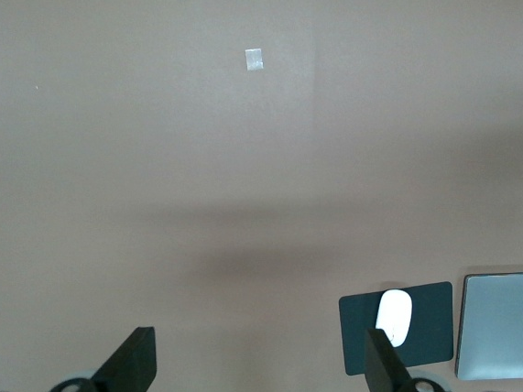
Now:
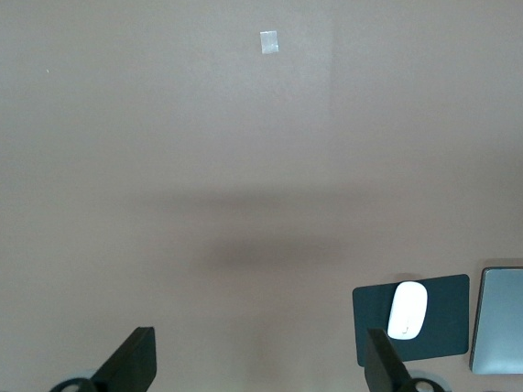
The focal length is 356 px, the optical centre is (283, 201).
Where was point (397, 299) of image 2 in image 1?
[382, 308]
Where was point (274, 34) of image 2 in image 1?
[258, 52]
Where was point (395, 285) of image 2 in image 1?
[380, 293]
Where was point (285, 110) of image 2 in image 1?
[270, 124]
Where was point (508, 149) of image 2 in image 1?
[485, 160]
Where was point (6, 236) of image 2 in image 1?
out of view
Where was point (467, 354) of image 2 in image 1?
[452, 361]
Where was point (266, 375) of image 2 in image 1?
[255, 385]
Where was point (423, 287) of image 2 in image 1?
[408, 294]
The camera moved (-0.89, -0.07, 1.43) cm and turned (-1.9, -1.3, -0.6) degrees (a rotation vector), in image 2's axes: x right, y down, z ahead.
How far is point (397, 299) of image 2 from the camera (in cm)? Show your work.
Same point in image 1: (382, 308)
Lens distortion: small
Without the rotation = (382, 308) rotated by (1.9, 1.3, 0.6) degrees = (389, 297)
Shift in x = 389 − 397 = -8 px, too small to triangulate
Estimated depth ≈ 60.8 cm
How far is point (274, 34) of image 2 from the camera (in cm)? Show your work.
Same point in image 1: (258, 52)
Lens distortion: small
Without the rotation = (258, 52) rotated by (1.9, 1.3, 0.6) degrees = (267, 38)
Shift in x = 267 − 274 = -7 px, too small to triangulate
Estimated depth ≈ 51.3 cm
